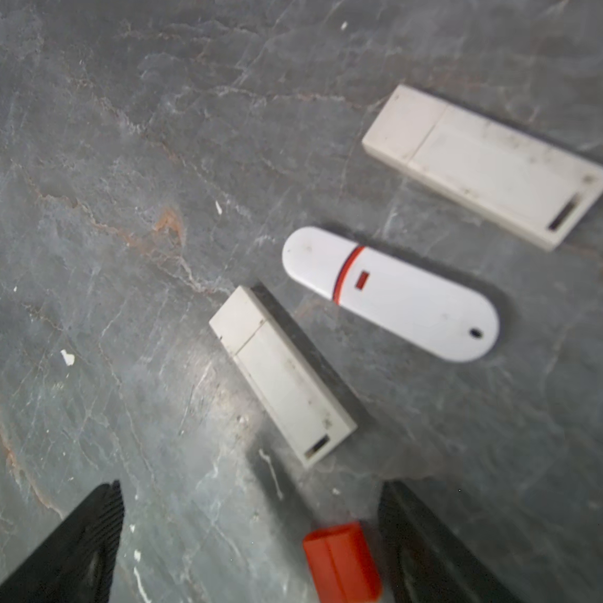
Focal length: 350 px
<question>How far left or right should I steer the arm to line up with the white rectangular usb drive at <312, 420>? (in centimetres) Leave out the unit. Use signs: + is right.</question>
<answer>1.7</answer>
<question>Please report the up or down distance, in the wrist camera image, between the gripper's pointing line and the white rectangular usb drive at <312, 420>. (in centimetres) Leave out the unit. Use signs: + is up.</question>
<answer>1.3</answer>
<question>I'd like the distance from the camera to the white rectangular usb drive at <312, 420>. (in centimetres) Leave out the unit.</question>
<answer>10.2</answer>
